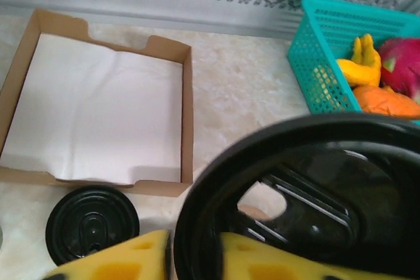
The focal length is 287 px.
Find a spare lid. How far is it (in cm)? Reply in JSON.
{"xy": [92, 223], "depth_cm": 29.9}
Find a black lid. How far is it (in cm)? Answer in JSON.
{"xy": [307, 212], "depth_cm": 8.8}
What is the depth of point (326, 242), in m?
0.09
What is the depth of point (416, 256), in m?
0.09
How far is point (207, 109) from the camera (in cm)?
44.2
